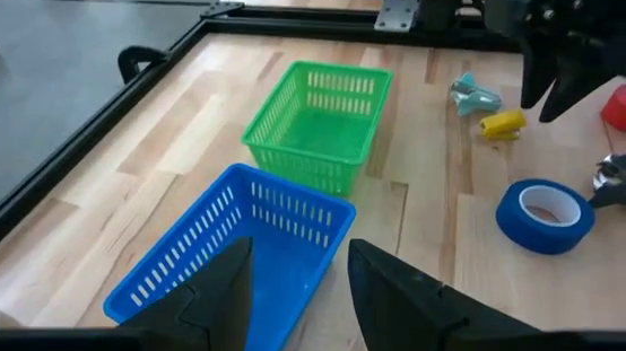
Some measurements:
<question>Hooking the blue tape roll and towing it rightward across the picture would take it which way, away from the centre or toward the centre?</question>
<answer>away from the centre</answer>
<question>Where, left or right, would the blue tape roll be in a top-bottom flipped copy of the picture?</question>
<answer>right</answer>
